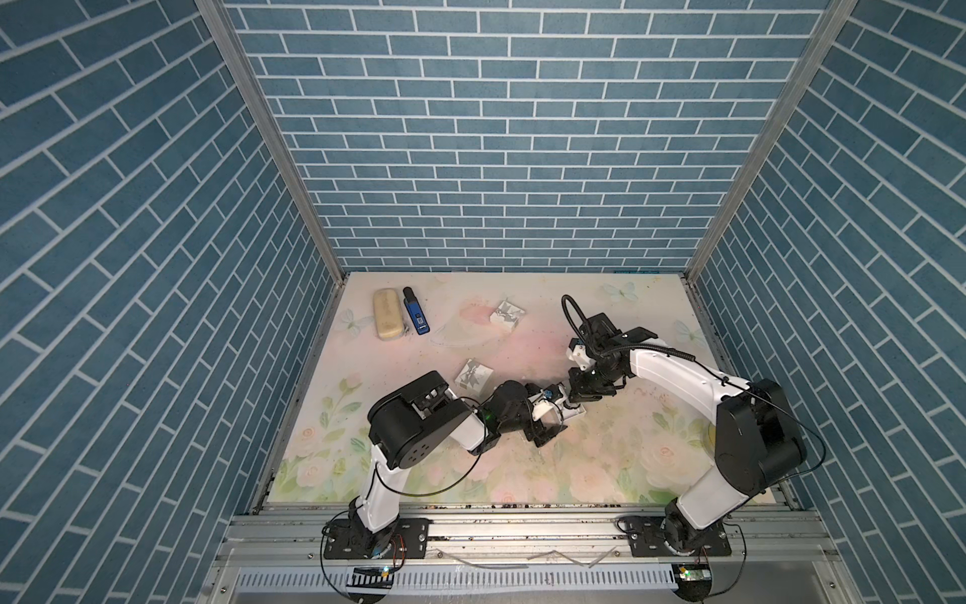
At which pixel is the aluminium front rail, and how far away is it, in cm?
(475, 557), 74.0 cm
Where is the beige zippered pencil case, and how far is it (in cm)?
(389, 324), 105.1 cm
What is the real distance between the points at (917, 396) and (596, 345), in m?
0.505
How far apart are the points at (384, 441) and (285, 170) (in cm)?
79.5
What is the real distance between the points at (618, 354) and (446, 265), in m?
0.747
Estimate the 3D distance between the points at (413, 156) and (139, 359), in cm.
69.1
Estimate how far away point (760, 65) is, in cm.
80.2
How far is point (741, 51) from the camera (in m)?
0.781
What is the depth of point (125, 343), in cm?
55.3
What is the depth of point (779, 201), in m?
0.890
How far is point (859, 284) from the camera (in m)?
0.689
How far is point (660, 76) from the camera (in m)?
0.814
